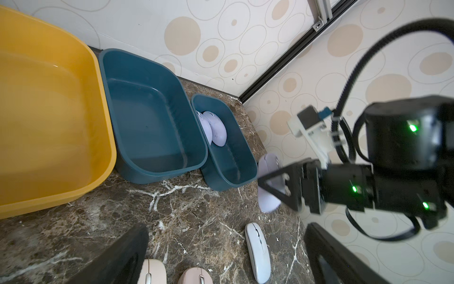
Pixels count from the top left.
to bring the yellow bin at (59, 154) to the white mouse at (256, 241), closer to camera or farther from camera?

farther

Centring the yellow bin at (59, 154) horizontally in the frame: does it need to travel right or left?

right

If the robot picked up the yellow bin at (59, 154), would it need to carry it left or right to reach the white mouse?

right

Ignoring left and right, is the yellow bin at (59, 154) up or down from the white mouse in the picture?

up

